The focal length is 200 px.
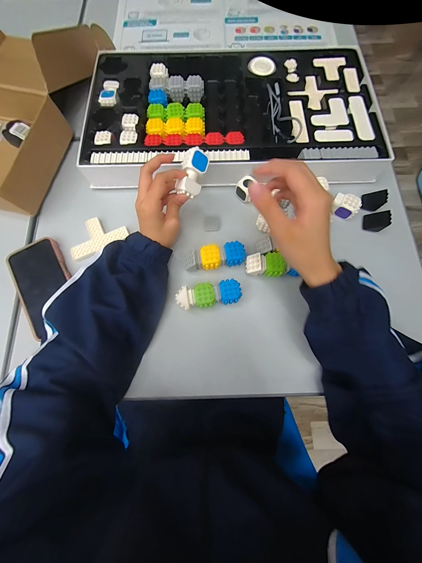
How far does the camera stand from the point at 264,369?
1.039 ft

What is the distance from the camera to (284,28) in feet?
1.652

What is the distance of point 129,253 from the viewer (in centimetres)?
31.8

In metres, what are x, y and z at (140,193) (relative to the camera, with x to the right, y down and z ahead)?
(-0.101, -0.127, 0.294)

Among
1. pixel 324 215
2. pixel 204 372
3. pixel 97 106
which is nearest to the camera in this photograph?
pixel 324 215

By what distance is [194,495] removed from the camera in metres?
0.227

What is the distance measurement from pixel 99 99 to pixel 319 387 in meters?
0.624

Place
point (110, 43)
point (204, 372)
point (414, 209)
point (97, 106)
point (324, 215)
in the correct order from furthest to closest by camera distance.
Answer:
point (414, 209) → point (110, 43) → point (97, 106) → point (204, 372) → point (324, 215)

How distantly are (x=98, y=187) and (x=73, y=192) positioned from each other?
0.049m

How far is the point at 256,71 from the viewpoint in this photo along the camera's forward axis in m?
0.416

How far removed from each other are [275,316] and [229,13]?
76.0 centimetres

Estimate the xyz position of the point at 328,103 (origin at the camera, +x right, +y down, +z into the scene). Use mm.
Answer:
(224, -340, 391)

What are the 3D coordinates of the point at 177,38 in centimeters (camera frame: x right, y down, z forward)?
(-8.2, -59.6, 50.0)

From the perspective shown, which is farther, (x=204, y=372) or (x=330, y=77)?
(x=330, y=77)

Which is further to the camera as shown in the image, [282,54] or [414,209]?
[414,209]

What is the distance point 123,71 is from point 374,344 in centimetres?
63.3

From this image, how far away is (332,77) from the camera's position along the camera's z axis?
0.405 meters

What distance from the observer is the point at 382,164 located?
14.10 inches

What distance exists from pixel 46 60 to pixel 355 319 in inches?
24.12

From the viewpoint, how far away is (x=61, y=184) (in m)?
0.403

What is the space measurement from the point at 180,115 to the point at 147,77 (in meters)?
0.113

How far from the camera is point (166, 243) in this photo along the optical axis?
32.8 cm

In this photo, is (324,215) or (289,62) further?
(289,62)
